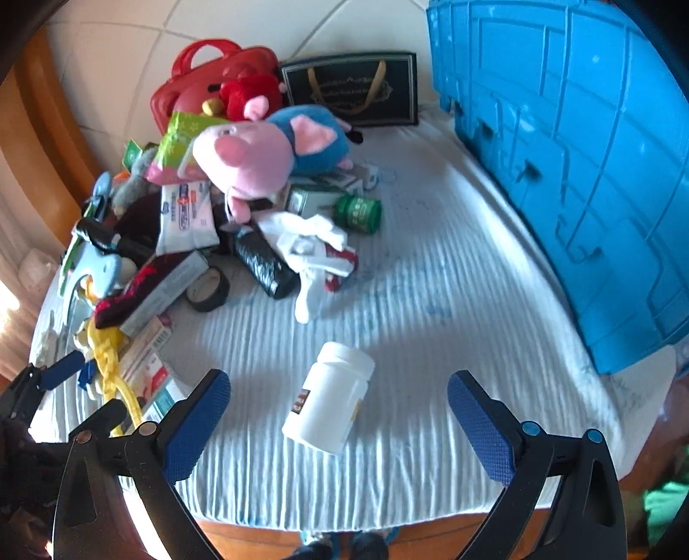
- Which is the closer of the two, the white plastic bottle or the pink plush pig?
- the white plastic bottle
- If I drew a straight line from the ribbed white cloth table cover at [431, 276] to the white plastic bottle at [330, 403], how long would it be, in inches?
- about 6 inches
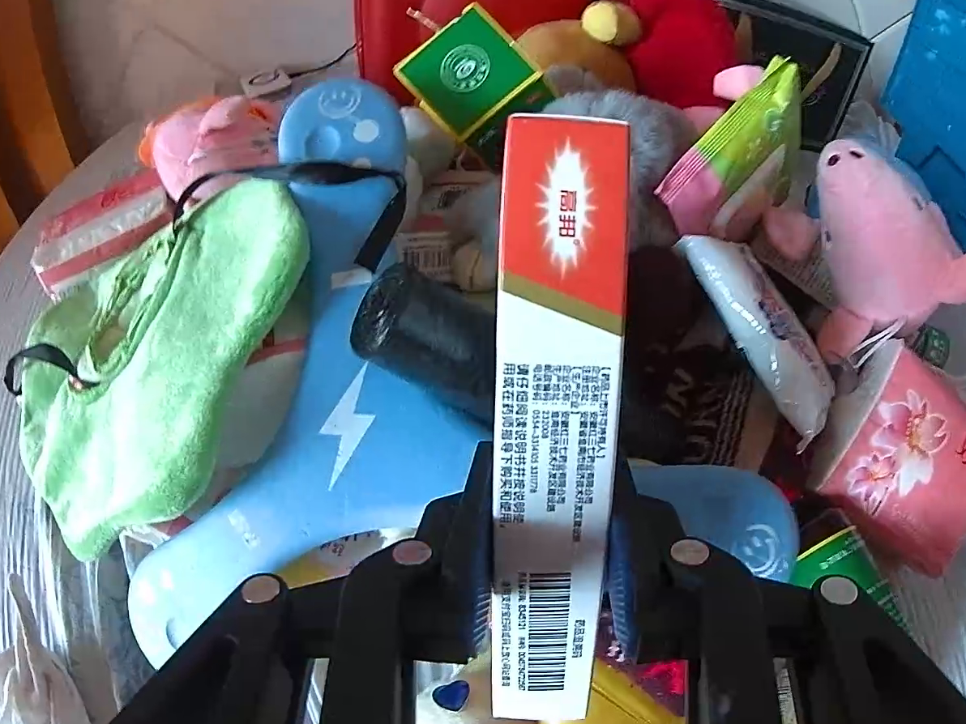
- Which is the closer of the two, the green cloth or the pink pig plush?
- the green cloth
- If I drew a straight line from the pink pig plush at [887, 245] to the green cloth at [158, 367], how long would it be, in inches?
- about 13 inches
